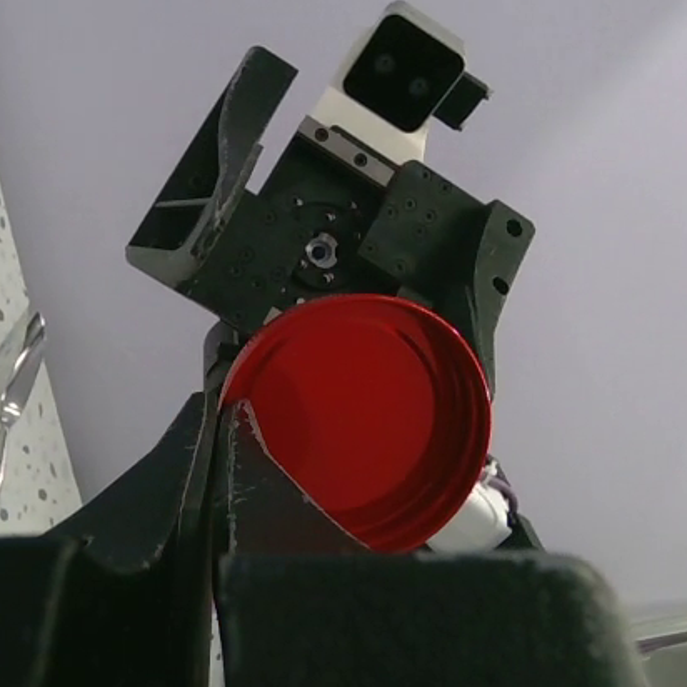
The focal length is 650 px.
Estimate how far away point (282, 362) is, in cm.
14.6
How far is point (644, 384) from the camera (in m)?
0.793
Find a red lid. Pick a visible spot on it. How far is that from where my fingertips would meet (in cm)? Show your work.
Where the fingertips would meet: at (219, 406), depth ≈ 14.8 cm
Red lid: at (366, 389), depth ≈ 14.9 cm
Ahead = object depth − fingertip depth = 14.9 − 14.8 = 0.1 cm
Right of the fingertips ≈ 3.3 cm
Down from the fingertips ≈ -0.4 cm
Straight-line distance = √(ahead² + right² + down²) = √(0.1² + 3.3² + (-0.4)²) = 3.3 cm
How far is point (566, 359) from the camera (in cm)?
79.2
